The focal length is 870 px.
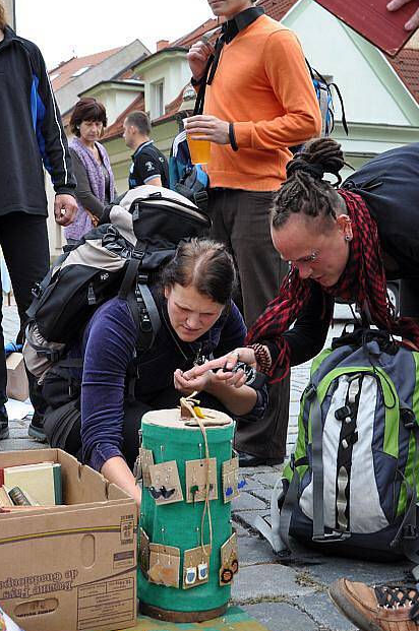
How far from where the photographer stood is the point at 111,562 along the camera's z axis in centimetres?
218

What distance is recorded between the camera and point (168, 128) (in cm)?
2362

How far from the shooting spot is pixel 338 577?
261cm

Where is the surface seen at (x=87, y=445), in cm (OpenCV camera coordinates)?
(-39, 41, 274)

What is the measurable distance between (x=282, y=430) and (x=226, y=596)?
1.56 meters

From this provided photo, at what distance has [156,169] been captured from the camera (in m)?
6.25

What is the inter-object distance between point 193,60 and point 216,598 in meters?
2.40

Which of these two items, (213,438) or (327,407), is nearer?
(213,438)

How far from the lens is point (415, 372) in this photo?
2707 mm

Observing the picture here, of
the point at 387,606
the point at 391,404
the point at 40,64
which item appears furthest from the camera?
the point at 40,64

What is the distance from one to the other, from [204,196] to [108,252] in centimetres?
79

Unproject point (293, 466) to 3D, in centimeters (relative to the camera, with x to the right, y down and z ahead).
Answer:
(27, 49, 279)

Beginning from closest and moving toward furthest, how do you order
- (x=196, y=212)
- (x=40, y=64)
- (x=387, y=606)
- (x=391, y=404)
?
(x=387, y=606), (x=391, y=404), (x=196, y=212), (x=40, y=64)

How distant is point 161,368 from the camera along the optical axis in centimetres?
307

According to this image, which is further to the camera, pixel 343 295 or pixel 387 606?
pixel 343 295

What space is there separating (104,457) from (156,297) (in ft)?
1.98

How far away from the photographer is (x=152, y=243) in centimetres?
313

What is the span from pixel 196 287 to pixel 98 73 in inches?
1423

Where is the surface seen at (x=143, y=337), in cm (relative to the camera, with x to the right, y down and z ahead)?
(-22, 8, 291)

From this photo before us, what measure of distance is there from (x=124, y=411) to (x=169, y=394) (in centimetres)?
21

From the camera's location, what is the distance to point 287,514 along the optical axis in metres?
2.73

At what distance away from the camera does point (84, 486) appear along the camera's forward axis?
2521mm

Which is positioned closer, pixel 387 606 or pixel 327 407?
pixel 387 606
